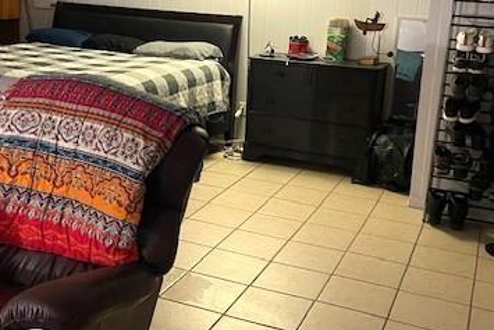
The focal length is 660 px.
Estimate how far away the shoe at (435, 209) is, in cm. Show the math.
Opposite edges: (439, 190), (433, 226)
Actual size across the view ≈ 23.2 cm
Size in pixels = √((439 - 433)² + (226 - 190)²) = 36 px
Depth = focal length · actual size / size in pixels = 660 · 23.2 / 36 = 425.3 cm
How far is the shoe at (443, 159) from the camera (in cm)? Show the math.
Opposite edges: (443, 145), (443, 174)
Actual size across the view ≈ 18.3 cm
Size in pixels = 174 - 145 = 29 px
Depth = focal length · actual size / size in pixels = 660 · 18.3 / 29 = 416.5 cm
